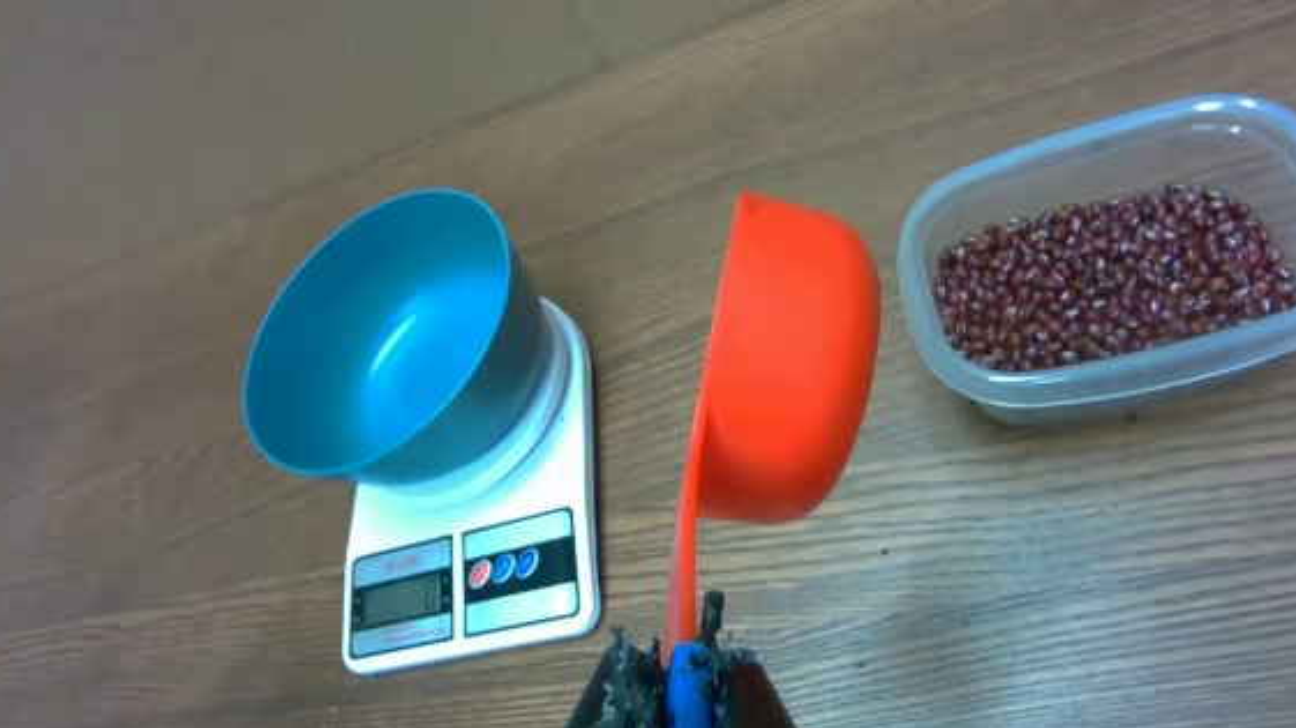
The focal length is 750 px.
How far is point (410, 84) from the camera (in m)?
0.58
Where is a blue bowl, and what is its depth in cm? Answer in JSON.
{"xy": [400, 343], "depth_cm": 46.1}
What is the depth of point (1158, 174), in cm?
32.6
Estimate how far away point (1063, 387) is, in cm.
27.7
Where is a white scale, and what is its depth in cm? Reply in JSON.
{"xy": [472, 544], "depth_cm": 40.0}
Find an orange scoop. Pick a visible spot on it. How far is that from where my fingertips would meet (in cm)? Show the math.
Where the fingertips would meet: pixel (703, 689), depth ≈ 9.5 cm
Orange scoop: pixel (795, 324), depth ≈ 11.6 cm
Ahead = object depth - fingertip depth = 11.6 - 9.5 = 2.1 cm
Right of the fingertips ≈ 1.4 cm
Down from the fingertips ≈ -4.9 cm
Straight-line distance = √(ahead² + right² + down²) = √(2.1² + 1.4² + (-4.9)²) = 5.5 cm
